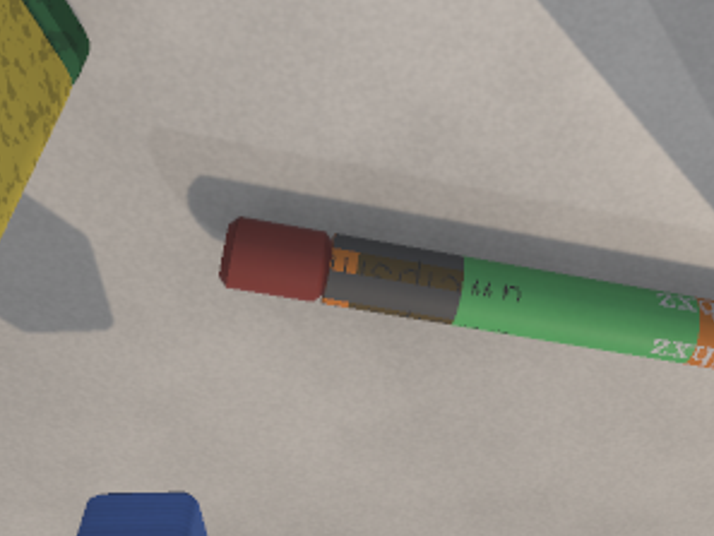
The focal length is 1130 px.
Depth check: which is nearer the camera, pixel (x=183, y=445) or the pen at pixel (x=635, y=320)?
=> The pen at pixel (x=635, y=320) is closest.
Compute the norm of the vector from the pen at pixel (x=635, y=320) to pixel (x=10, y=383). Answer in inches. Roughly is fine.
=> The distance is about 3 inches.
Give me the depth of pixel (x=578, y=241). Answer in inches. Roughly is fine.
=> Its depth is about 5 inches.
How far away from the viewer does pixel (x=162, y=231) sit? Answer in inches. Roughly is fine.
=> Somewhere near 5 inches.
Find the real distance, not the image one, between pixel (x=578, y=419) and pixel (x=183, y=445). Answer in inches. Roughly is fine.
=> Best guess: 2 inches.
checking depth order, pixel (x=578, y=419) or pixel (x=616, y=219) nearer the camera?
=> Going with pixel (x=616, y=219).
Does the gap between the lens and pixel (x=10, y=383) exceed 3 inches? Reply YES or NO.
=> YES
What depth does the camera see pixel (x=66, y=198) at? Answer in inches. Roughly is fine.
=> Depth: 5 inches.
